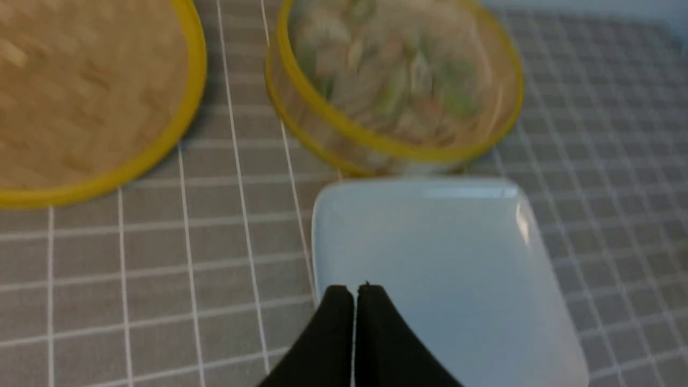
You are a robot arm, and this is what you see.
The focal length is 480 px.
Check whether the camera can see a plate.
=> Yes
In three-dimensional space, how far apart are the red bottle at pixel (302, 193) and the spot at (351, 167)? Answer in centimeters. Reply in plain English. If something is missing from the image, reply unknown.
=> unknown
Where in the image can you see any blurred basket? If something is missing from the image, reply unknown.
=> (323, 115)
